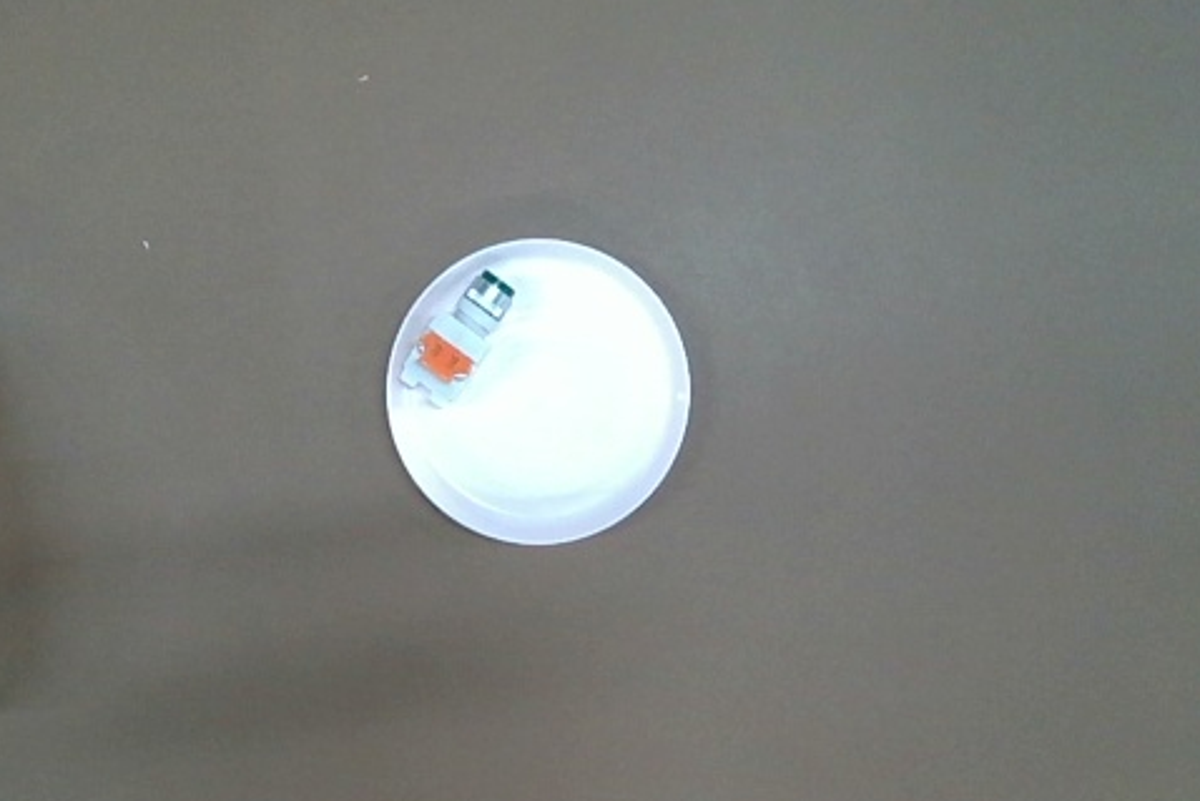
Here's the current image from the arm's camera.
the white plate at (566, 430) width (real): 18.4 centimetres
